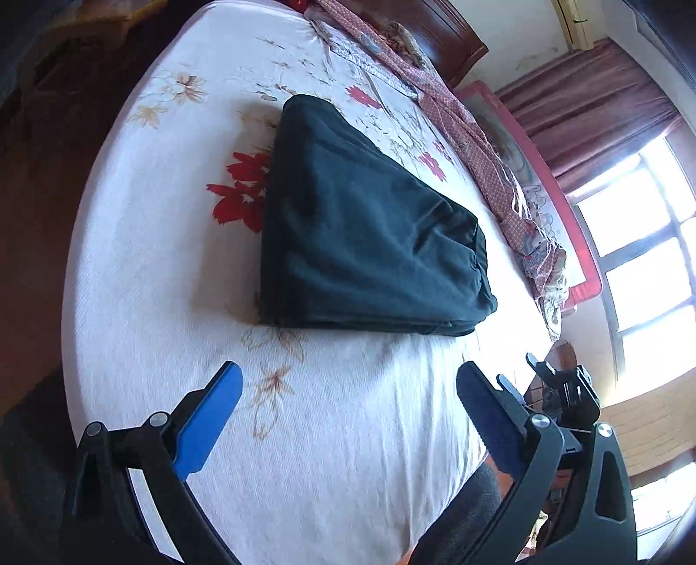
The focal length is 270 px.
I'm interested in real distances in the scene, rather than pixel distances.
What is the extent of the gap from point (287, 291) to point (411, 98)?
3.299 ft

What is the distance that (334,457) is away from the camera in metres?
0.15

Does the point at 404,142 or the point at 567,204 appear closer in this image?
the point at 404,142

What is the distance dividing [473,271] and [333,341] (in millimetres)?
215

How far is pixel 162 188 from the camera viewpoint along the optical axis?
0.14 metres

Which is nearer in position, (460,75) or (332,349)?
(332,349)

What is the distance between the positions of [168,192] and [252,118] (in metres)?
0.14

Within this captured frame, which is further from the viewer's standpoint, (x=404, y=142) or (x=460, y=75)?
(x=460, y=75)

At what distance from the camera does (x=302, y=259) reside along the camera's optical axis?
162 millimetres

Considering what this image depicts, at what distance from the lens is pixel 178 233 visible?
5.39 inches

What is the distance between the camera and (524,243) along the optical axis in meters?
0.81

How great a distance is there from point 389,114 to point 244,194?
49.6cm

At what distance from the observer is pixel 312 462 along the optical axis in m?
0.14

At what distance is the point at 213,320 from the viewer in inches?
5.29

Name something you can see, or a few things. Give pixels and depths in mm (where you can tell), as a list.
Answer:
- dark pants (370,243): 205 mm
- white flowered bed sheet (330,434): 153 mm
- bright window (643,260)
- wooden headboard (440,31)
- pink patterned cloth (478,144): 866 mm

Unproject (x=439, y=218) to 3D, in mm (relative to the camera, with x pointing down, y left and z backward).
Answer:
(-95, -116, -318)

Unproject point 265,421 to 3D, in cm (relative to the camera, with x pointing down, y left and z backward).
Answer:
(7.0, 4.5, -13.1)

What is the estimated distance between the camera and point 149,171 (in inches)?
5.24
